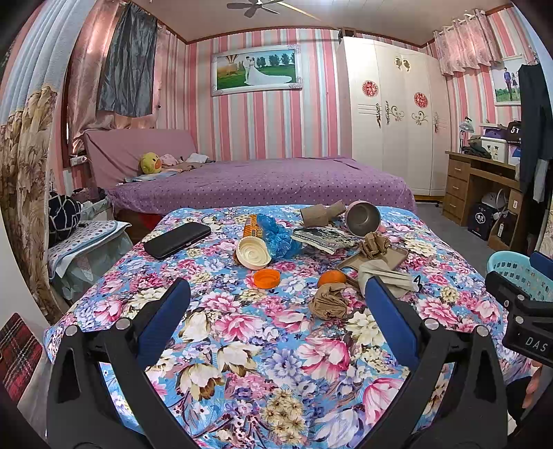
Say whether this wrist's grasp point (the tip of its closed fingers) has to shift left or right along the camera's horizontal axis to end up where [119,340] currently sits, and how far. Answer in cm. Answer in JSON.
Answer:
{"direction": "left", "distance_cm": 5.5}

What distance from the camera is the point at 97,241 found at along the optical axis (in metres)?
0.540

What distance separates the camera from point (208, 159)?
9.560ft

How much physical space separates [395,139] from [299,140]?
134.4cm

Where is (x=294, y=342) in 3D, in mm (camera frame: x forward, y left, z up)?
(202, -19, -131)

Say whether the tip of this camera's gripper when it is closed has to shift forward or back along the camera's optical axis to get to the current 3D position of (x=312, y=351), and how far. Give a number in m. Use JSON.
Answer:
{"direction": "forward", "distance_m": 0.060}

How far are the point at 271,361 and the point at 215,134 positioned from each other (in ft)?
10.585

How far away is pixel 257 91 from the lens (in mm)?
2669

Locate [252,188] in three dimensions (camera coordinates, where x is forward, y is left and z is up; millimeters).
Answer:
(1150, 131, 173)

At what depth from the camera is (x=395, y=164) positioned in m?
2.316

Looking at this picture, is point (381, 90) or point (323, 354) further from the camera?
point (381, 90)

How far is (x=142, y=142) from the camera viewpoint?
5.840ft

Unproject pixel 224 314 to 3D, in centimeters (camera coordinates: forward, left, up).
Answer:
(23.1, 6.2, -11.2)

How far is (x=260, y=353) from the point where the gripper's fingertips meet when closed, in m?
0.124

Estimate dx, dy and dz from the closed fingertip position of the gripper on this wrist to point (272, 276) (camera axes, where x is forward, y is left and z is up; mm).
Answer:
(185, 5, -50)

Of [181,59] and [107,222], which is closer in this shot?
[107,222]

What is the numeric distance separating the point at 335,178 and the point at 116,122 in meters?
1.921

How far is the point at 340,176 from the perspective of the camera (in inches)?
46.85

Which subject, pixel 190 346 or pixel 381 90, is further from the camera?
pixel 381 90

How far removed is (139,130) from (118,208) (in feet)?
3.437

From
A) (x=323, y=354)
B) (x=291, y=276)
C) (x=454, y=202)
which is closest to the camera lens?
(x=323, y=354)

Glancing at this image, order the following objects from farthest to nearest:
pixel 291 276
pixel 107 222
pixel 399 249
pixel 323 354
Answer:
pixel 107 222
pixel 399 249
pixel 291 276
pixel 323 354

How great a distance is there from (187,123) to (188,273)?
3247 millimetres

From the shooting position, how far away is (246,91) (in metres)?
2.669

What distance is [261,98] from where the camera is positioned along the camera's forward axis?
2714 millimetres

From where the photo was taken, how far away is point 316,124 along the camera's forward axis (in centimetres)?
279.7

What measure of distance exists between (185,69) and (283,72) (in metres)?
1.559
